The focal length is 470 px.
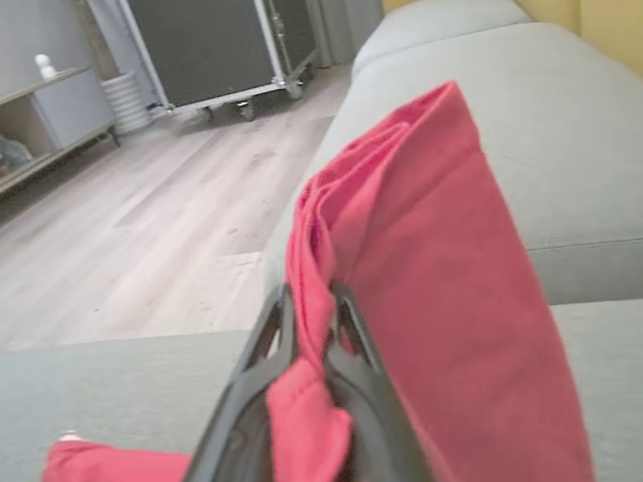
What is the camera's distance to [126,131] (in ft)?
10.298

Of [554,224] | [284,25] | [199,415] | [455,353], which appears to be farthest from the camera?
[284,25]

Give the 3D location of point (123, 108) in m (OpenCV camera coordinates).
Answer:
(-1.288, -0.866, 3.067)

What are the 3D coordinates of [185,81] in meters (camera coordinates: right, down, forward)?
(-0.728, -0.858, 2.549)

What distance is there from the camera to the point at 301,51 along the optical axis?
2.808 meters

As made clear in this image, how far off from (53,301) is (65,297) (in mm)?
40

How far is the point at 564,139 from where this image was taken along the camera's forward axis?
1.927 ft

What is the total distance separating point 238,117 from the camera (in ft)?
9.013

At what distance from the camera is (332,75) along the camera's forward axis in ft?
10.028

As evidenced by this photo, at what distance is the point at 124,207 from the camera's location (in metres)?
1.900

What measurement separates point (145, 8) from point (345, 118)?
1940mm

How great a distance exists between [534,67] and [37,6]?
3072 millimetres

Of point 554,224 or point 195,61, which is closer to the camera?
point 554,224

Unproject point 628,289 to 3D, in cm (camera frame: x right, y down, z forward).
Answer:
(28.4, 4.5, 44.3)

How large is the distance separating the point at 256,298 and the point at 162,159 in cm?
152.3

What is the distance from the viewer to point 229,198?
5.587ft

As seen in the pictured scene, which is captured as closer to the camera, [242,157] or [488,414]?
[488,414]

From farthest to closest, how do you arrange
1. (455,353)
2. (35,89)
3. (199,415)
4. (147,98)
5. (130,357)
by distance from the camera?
1. (147,98)
2. (35,89)
3. (130,357)
4. (199,415)
5. (455,353)

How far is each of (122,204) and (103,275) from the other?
0.603 meters

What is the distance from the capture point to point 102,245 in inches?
64.27

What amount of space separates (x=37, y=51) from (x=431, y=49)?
101.37 inches

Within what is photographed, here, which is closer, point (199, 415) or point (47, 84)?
point (199, 415)

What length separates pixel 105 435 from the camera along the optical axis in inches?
12.52
